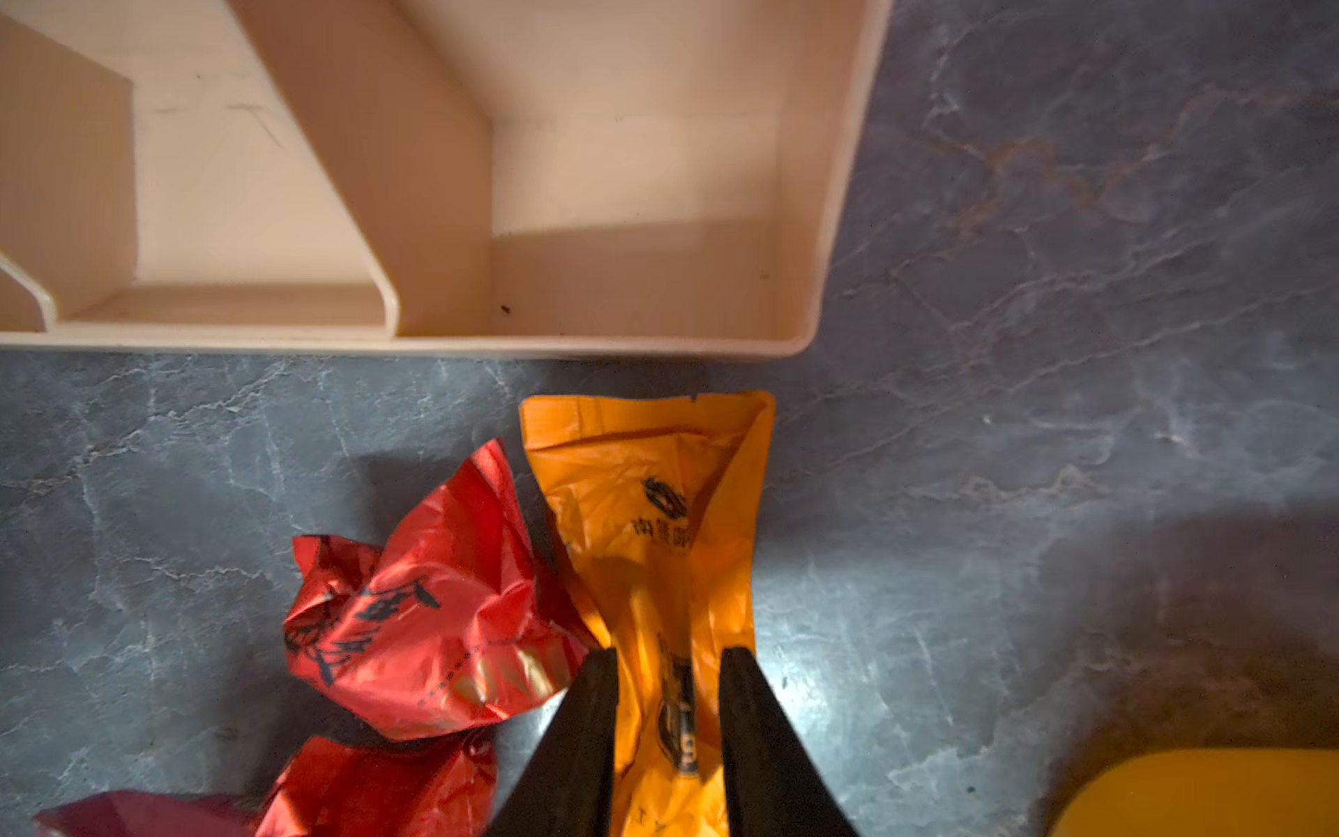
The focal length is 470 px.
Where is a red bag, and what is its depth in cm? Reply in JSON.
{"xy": [434, 629], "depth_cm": 10.4}
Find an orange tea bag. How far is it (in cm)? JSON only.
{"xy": [648, 472], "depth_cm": 10.2}
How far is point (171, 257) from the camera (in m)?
0.116
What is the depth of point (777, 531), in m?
0.135
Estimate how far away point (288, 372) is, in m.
0.149
